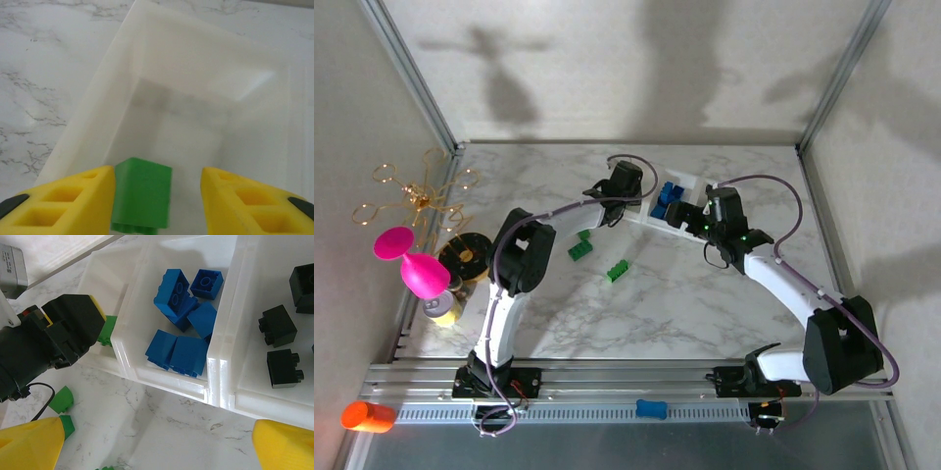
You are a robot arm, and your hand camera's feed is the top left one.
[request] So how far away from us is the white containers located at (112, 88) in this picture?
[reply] 108 millimetres
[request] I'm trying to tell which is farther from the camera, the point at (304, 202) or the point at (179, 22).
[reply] The point at (179, 22)
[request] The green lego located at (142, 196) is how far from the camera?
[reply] 105 millimetres
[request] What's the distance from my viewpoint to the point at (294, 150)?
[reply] 104 millimetres
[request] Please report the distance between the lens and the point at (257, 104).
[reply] 154 millimetres
